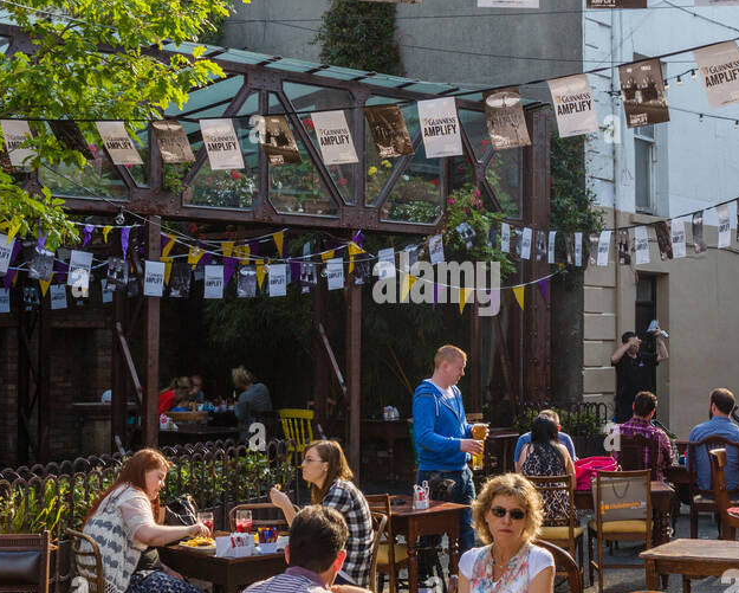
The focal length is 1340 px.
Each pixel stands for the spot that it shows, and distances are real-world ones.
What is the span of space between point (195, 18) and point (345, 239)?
24.3 ft

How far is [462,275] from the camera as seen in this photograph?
1792cm

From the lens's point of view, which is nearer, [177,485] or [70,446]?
[177,485]

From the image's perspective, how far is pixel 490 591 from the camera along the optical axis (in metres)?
5.82

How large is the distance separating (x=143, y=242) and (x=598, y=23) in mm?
7797

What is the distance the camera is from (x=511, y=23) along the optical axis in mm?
20471

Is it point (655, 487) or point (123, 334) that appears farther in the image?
point (123, 334)

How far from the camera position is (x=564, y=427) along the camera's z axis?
17.6 meters

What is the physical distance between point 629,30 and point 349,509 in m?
14.1

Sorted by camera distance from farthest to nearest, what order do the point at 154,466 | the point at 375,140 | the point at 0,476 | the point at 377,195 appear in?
the point at 377,195 → the point at 375,140 → the point at 0,476 → the point at 154,466

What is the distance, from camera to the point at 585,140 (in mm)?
19638

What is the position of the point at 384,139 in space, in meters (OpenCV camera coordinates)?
(0.16, -1.54, 13.18)

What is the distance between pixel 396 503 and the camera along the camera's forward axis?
34.4 ft

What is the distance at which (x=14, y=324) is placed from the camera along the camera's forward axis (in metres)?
19.6

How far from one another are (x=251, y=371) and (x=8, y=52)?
448 inches

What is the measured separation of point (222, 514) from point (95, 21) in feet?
12.6

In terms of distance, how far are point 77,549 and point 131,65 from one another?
12.5ft

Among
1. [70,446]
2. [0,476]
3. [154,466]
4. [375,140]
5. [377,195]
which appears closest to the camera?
[154,466]

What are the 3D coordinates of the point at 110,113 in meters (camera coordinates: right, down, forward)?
(-1.93, -1.37, 10.15)

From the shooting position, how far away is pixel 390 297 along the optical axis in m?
18.9

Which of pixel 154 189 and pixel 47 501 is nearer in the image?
pixel 47 501

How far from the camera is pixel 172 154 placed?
43.4ft

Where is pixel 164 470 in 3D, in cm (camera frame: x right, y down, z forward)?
(-124, 105, 814)
